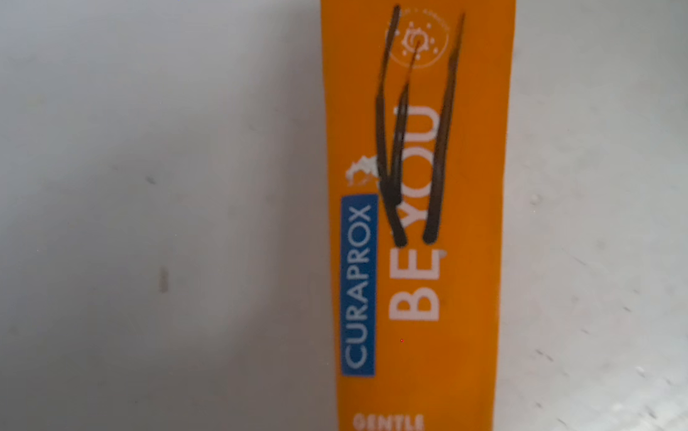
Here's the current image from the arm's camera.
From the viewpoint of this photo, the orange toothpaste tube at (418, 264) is 7.7 cm away.
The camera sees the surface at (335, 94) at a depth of 8.6 cm.
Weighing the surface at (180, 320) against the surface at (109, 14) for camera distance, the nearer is the surface at (180, 320).
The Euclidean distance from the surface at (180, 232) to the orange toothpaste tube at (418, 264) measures 9.9 cm.
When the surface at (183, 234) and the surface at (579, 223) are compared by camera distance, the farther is the surface at (183, 234).
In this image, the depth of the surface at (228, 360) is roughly 14.0 cm.
